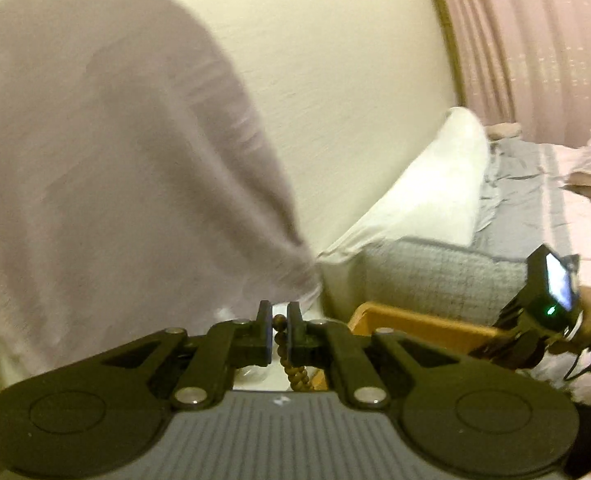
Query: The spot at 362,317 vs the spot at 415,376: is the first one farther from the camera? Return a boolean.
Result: true
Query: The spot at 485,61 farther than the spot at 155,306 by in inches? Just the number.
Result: 49.5
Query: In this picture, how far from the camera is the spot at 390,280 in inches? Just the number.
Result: 18.9
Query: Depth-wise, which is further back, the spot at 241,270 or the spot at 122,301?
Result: spot at 241,270
